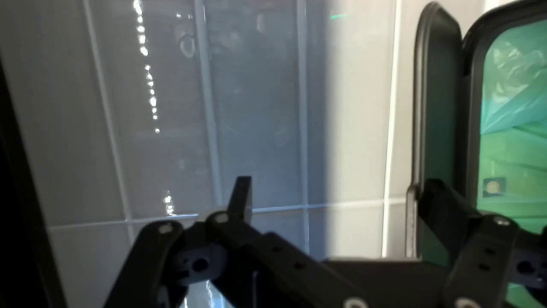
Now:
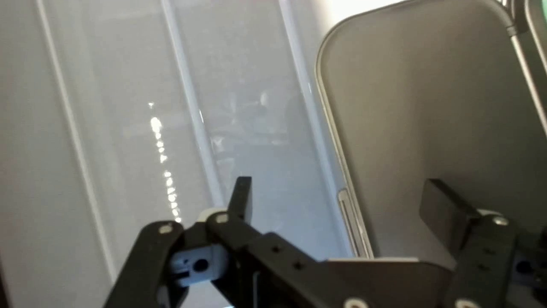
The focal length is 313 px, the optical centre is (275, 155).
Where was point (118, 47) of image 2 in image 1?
out of view
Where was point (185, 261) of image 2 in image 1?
on the gripper
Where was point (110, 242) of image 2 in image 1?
[117, 148]
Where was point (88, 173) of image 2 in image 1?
[102, 88]
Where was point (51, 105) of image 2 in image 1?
[72, 19]
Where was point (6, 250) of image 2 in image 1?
[29, 138]
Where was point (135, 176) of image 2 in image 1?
[143, 99]
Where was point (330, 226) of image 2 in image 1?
[293, 168]
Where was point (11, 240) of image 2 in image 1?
[33, 131]
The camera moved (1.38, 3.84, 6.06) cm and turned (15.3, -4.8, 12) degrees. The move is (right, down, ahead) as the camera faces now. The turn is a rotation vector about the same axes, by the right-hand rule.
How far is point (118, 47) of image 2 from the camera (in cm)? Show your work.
In image 1: out of view, so can't triangulate
Estimated depth ≈ 27.9 cm
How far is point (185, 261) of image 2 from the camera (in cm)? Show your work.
In image 1: it moves with the camera, so can't triangulate
Estimated depth ≈ 11.0 cm
